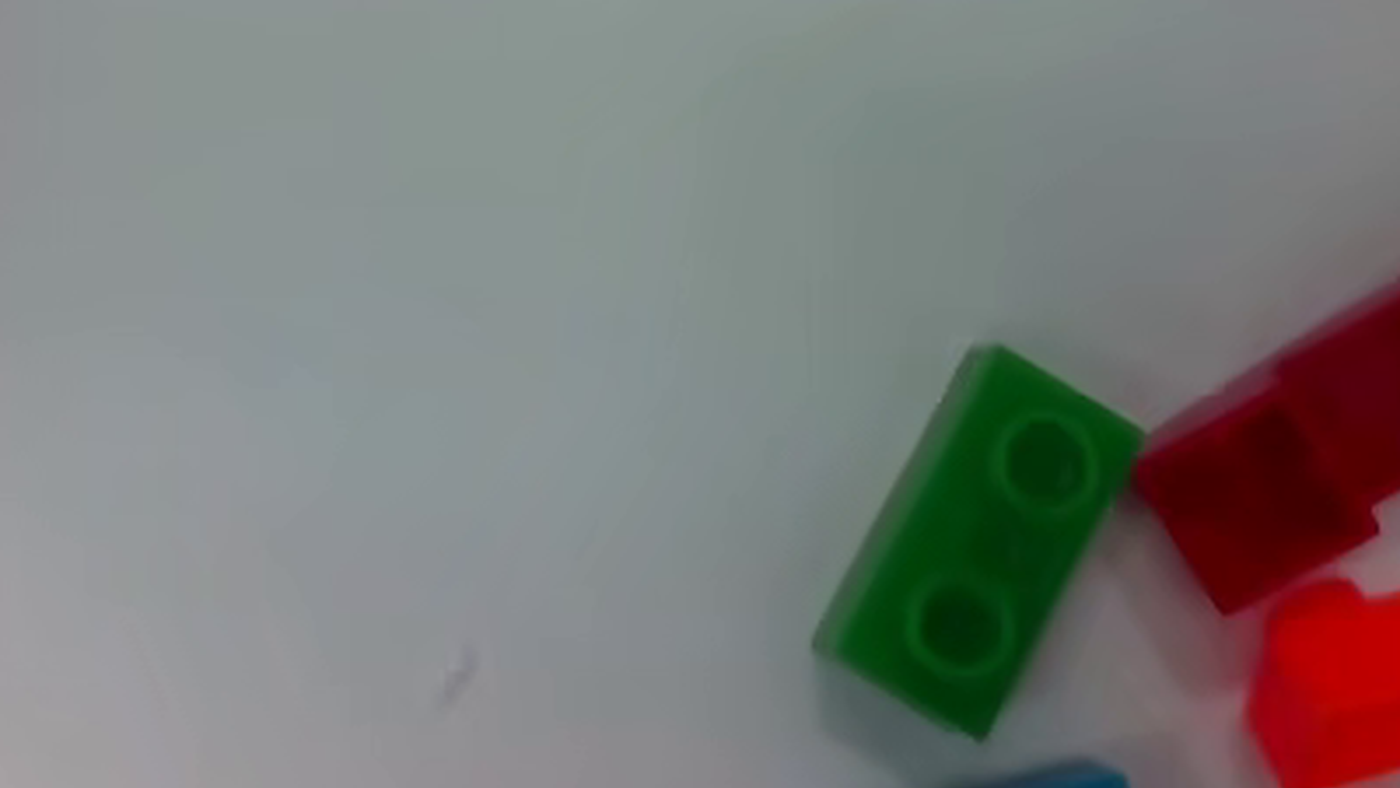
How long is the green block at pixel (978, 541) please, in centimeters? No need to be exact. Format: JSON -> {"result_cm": 3}
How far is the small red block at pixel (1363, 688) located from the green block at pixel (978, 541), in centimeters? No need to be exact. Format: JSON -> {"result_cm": 3}
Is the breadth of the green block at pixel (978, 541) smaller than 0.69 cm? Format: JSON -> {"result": false}
